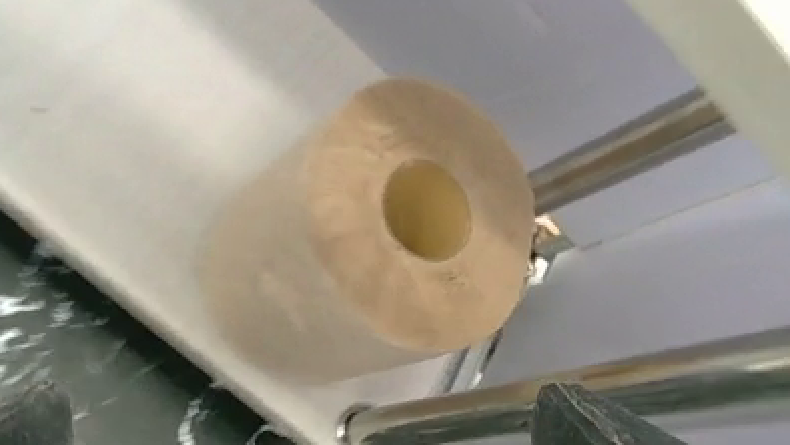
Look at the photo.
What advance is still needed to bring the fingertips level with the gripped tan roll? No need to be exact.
11 cm
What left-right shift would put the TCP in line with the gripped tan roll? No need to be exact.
right by 2 cm
